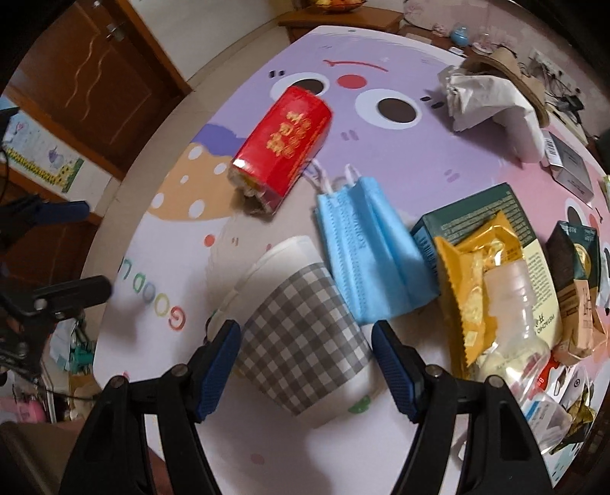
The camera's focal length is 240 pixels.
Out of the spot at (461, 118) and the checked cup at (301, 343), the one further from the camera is the spot at (461, 118).
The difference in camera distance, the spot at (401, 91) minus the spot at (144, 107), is -38.0 inches.
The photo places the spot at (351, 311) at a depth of 5.4 inches.
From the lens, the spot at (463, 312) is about 3.3 inches away.
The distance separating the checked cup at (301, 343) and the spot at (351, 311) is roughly 1.8 inches.
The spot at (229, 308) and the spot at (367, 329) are 3.4 inches apart.
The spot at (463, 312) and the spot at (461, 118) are 6.9 inches apart.
